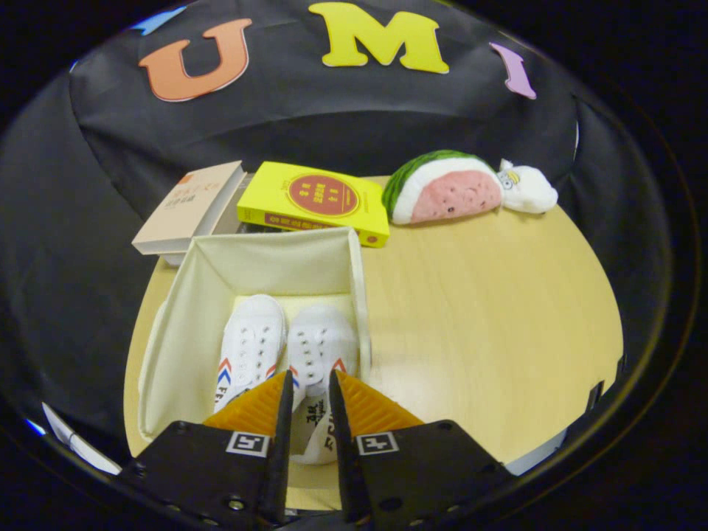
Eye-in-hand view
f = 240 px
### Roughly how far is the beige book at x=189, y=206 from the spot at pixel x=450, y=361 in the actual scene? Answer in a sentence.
The real-world distance between the beige book at x=189, y=206 and the spot at pixel x=450, y=361 is approximately 0.503 meters.

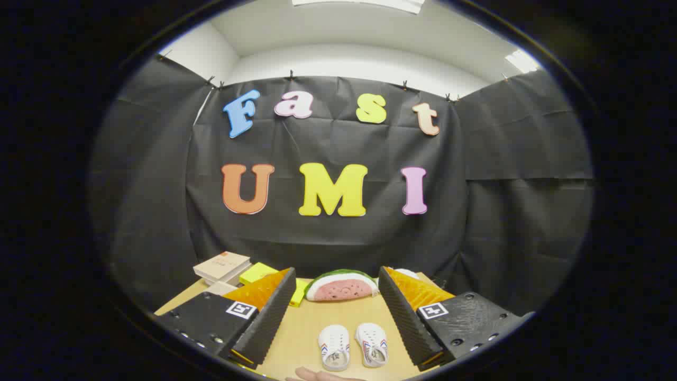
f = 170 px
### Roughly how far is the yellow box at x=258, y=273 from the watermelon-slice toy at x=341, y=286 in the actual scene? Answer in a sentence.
The real-world distance between the yellow box at x=258, y=273 and the watermelon-slice toy at x=341, y=286 is approximately 0.340 meters.

